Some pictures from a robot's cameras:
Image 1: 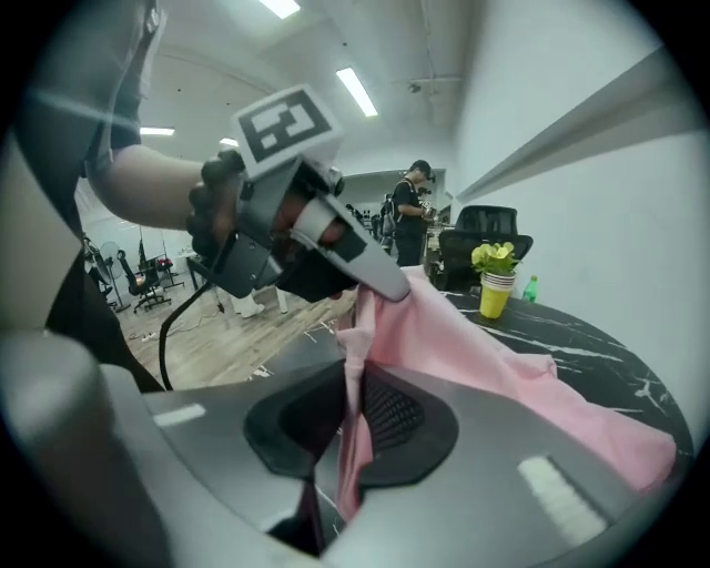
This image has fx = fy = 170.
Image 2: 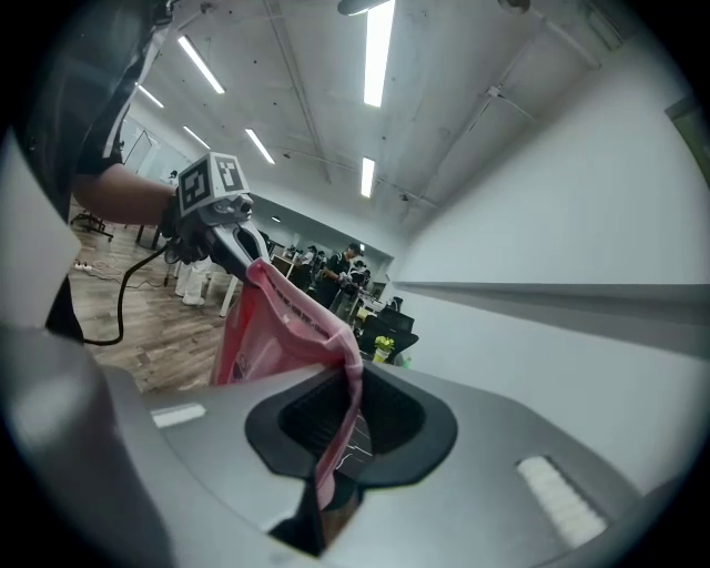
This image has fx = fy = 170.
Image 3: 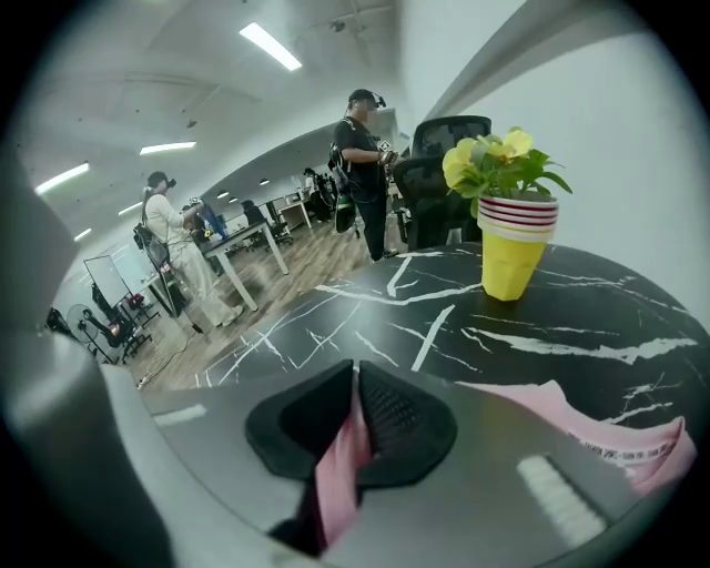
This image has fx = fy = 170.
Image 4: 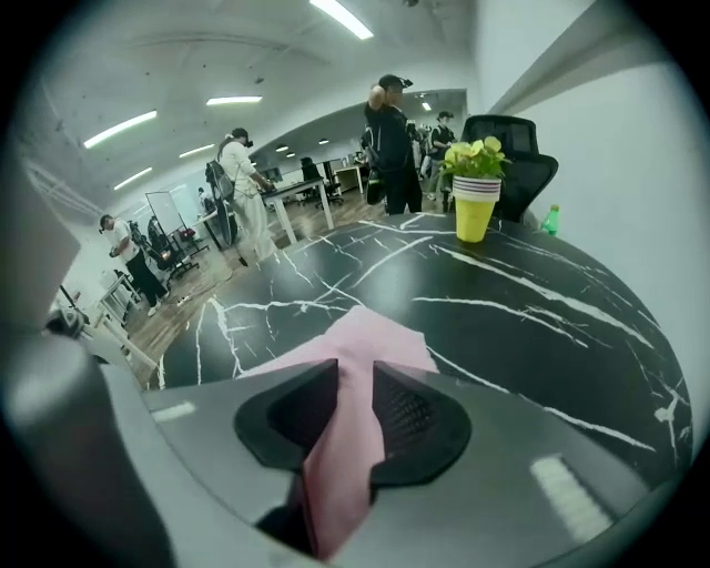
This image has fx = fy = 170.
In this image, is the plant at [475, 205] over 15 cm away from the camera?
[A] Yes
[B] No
A
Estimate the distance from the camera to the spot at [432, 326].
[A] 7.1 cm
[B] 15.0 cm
B
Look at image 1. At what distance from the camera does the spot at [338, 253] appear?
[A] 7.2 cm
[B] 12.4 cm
B
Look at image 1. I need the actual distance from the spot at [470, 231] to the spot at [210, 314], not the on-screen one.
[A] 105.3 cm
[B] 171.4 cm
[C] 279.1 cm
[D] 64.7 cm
C
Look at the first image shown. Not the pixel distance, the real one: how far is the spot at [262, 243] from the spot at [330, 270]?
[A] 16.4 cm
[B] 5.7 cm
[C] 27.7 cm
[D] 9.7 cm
B
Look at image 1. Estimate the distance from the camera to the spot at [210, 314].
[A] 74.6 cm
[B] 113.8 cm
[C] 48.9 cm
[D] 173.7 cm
D
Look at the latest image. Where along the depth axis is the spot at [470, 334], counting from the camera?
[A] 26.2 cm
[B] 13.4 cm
B
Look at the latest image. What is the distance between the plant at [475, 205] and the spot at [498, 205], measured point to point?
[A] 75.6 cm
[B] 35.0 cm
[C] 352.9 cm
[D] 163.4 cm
A
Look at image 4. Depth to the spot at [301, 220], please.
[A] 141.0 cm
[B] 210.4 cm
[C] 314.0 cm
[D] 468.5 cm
C
